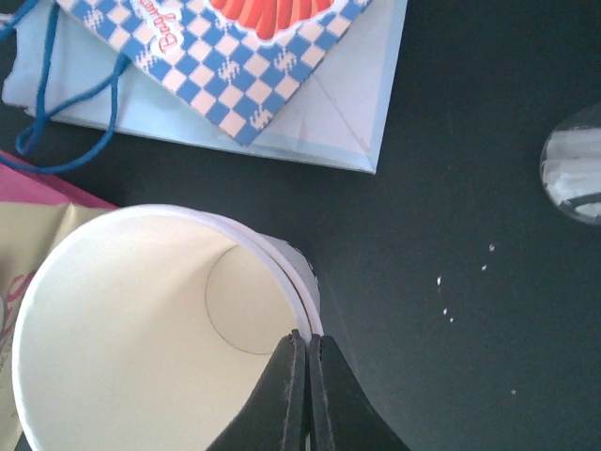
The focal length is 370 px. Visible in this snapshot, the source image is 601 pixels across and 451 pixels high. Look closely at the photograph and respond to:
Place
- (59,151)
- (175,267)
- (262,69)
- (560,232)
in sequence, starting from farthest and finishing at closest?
(59,151)
(560,232)
(262,69)
(175,267)

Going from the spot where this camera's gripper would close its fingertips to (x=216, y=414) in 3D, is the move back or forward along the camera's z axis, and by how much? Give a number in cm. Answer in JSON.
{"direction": "forward", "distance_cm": 4.5}

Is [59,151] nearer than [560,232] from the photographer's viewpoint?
No

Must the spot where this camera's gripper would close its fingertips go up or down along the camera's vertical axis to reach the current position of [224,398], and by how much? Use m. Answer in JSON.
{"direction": "down", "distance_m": 0.037}

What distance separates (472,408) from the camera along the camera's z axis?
0.241 metres

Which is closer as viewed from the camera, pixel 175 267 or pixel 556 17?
pixel 175 267

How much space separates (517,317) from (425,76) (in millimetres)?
172

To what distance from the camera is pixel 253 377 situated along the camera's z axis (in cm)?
16.7

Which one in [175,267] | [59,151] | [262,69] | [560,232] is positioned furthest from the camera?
[59,151]

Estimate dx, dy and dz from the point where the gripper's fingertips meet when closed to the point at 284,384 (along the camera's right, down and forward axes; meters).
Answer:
(-0.005, -0.005, -0.031)

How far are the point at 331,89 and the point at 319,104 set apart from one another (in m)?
0.012

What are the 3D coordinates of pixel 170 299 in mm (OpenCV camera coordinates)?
(-55, 31, 158)

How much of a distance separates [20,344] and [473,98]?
10.69 inches

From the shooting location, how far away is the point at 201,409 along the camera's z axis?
5.52 inches

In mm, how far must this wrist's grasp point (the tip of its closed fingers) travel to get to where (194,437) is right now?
66

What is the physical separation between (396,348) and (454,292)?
5.4cm

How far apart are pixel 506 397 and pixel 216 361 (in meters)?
0.195

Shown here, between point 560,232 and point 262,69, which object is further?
point 560,232

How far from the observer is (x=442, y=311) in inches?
9.63

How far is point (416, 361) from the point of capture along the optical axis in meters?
0.245

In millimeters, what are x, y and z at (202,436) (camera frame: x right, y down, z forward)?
(-34, 75, 130)

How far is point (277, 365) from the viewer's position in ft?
0.236

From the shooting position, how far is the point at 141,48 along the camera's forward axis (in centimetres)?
21.9

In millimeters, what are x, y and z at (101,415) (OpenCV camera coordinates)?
(-62, 61, 116)

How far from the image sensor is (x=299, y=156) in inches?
9.42

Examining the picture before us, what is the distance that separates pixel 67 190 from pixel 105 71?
0.282ft

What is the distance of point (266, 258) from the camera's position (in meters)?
0.094
